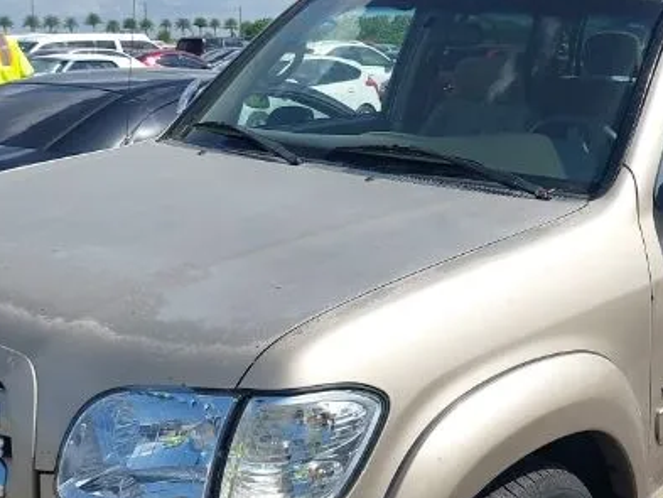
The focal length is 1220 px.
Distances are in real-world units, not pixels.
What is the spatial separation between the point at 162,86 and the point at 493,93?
3.68m

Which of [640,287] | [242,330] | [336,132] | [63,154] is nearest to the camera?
[242,330]

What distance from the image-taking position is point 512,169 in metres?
3.24

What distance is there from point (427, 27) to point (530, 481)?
1751 mm

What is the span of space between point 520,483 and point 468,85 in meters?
1.42

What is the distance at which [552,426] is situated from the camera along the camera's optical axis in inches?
104

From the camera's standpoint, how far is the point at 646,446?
307 centimetres

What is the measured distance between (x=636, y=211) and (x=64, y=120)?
405 centimetres

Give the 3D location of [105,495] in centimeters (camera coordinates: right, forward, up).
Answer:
(-41, 227, -45)

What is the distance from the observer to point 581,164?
319 centimetres

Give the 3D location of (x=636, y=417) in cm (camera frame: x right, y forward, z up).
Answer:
(76, 295, -42)

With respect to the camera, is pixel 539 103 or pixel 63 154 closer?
pixel 539 103

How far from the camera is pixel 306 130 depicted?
3.79 meters

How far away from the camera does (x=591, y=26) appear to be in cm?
355

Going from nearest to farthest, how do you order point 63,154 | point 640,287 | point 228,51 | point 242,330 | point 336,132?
point 242,330, point 640,287, point 336,132, point 63,154, point 228,51

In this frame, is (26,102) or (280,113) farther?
(26,102)

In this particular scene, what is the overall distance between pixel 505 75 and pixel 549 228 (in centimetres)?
85

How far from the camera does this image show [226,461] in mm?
2222

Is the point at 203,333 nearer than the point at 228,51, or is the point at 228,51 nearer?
the point at 203,333

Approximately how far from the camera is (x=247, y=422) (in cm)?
223

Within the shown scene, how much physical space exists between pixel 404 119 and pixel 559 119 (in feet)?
1.74

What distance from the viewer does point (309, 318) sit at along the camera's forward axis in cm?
237

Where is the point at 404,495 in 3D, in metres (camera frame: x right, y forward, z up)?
(0.14, 2.30, -0.47)
